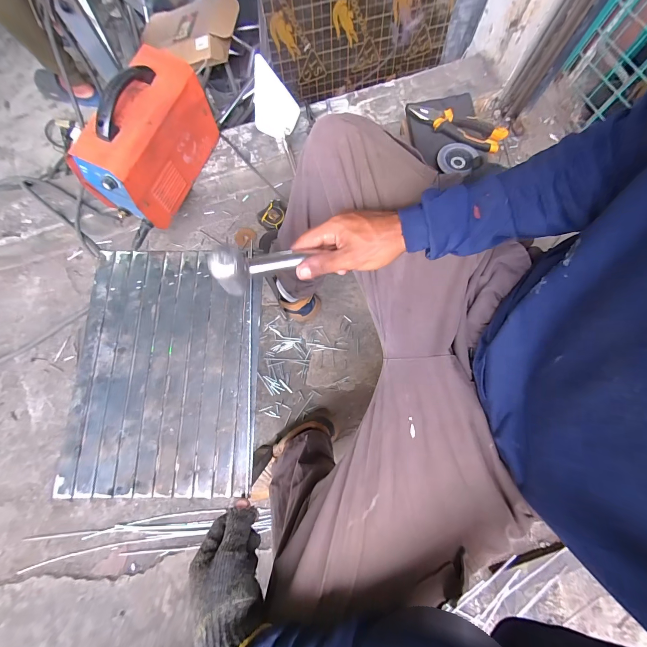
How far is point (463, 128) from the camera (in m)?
0.59
